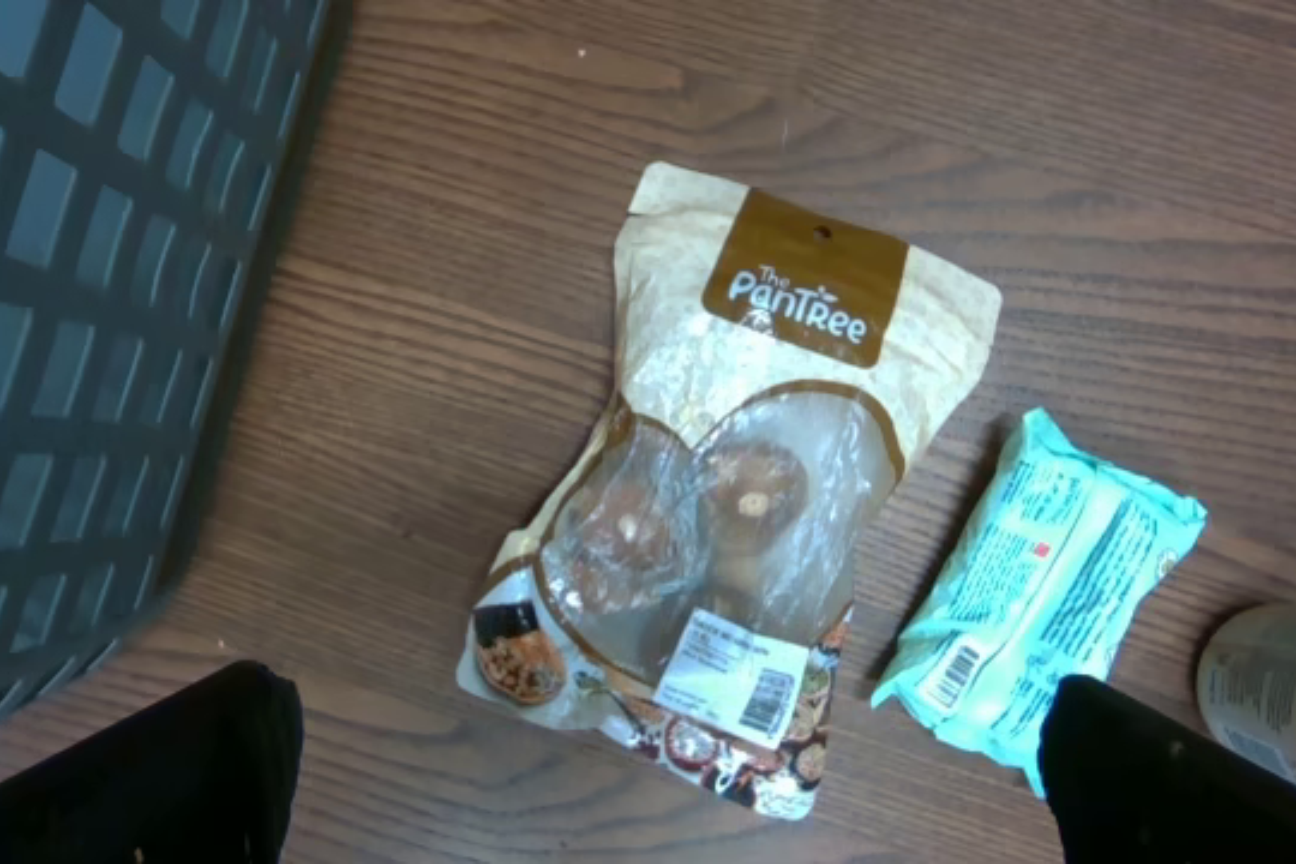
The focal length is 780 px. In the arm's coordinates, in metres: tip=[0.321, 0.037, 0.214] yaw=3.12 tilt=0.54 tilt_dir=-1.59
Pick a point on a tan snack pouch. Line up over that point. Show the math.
Tan snack pouch: pixel (663, 613)
Where the gripper would land: (660, 569)
Gap right in the picture ≈ 0.001 m
Gap up in the picture ≈ -0.016 m
Picture right, in the arm's axes = (cos(yaw), sin(yaw)) = (cos(3.12), sin(3.12)) = (-1.000, 0.022)
Picture up, in the arm's axes = (-sin(yaw), cos(yaw)) = (-0.022, -1.000)
Move = gap right × picture right + gap up × picture up = 0.001 × (-1.000, 0.022) + (-0.016) × (-0.022, -1.000) = (-0.001, 0.016) m
Goal = tip + move = (0.321, 0.037) + (-0.001, 0.016) = (0.320, 0.053) m
Length of the move = √((-0.001)² + 0.016²) = 0.016 m
Already lined up (within 0.02 m)? 0.016 < 0.02, so yes
